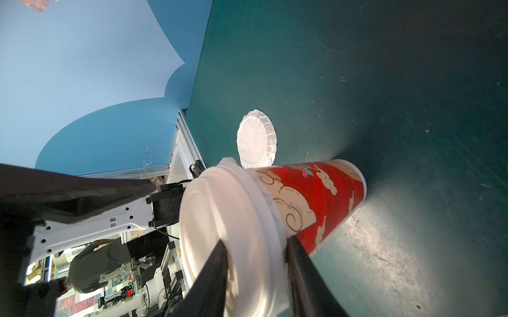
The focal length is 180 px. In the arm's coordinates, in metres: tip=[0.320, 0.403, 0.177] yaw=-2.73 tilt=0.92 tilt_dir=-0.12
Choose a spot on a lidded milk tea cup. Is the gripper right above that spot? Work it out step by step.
Lidded milk tea cup: pixel (324, 197)
Going straight down, the gripper lands at: (356, 196)
Offset right in the picture ≈ 0.008 m, after correcting for the viewing angle (in raw pixels, the point is left of the landing spot)
Offset up in the picture ≈ 0.017 m
Picture right, in the arm's axes = (cos(yaw), sin(yaw)) = (cos(-2.73), sin(-2.73)) = (-0.916, -0.400)
Picture up, in the arm's axes = (-sin(yaw), cos(yaw)) = (0.400, -0.916)
Move = offset right · picture right + offset up · picture up = 0.008 · (-0.916, -0.400) + 0.017 · (0.400, -0.916) = (-0.001, -0.019) m
Target = tip + move = (0.320, 0.403) + (-0.001, -0.019) = (0.319, 0.384) m
Length of the move = √((-0.001)² + (-0.019)²) = 0.019 m
Lined up (within 0.02 m)? 0.019 < 0.02, so yes
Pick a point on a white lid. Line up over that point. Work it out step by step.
White lid: pixel (213, 214)
Going straight down, the gripper lands at: (356, 196)
Offset right in the picture ≈ -0.008 m
Offset up in the picture ≈ 0.021 m, after correcting for the viewing angle (in raw pixels, the point is below the landing spot)
Picture right, in the arm's axes = (cos(yaw), sin(yaw)) = (cos(-2.73), sin(-2.73)) = (-0.916, -0.400)
Picture up, in the arm's axes = (-sin(yaw), cos(yaw)) = (0.400, -0.916)
Move = offset right · picture right + offset up · picture up = -0.008 · (-0.916, -0.400) + 0.021 · (0.400, -0.916) = (0.016, -0.016) m
Target = tip + move = (0.320, 0.403) + (0.016, -0.016) = (0.336, 0.387) m
Length of the move = √(0.016² + (-0.016)²) = 0.023 m
Lined up before moving (within 0.02 m)? 0.023 ≥ 0.02, so no
